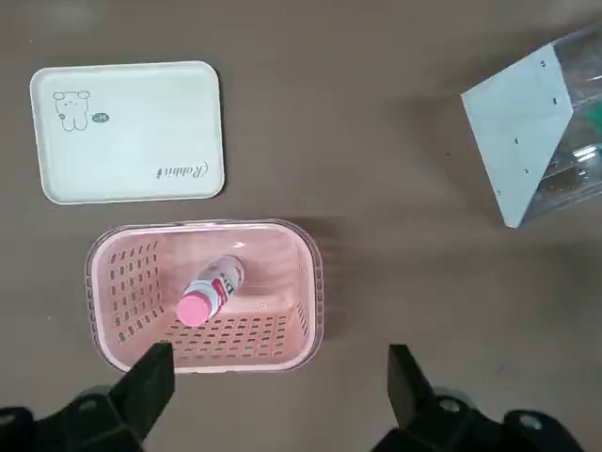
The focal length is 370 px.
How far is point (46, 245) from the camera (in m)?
0.629
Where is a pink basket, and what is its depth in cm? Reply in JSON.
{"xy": [141, 267], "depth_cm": 56.4}
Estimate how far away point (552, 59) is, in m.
0.388
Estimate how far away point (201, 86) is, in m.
0.593
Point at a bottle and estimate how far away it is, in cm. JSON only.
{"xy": [218, 282], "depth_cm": 48.7}
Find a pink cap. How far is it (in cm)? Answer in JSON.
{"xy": [193, 310], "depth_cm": 43.3}
